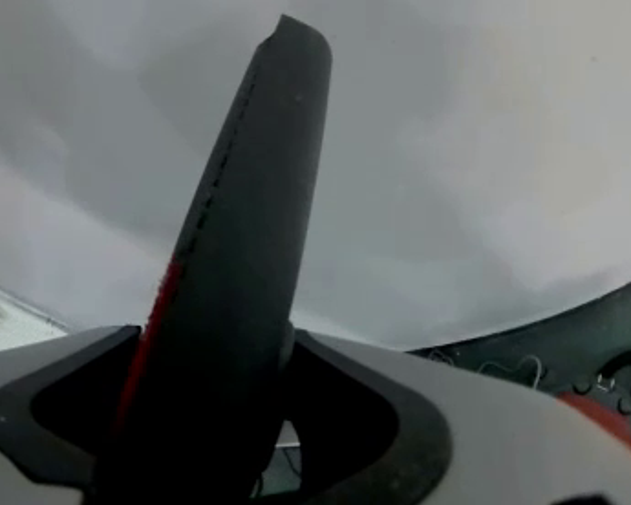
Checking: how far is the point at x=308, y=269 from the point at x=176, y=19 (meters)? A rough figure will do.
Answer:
0.44 meters.
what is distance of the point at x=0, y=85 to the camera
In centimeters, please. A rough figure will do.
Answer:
15 centimeters.
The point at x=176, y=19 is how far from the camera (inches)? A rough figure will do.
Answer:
6 inches.
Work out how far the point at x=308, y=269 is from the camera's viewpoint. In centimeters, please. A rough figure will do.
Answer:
53 centimeters.
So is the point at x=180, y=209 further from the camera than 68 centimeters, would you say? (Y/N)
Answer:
N.
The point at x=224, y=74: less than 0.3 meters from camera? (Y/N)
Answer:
Y.
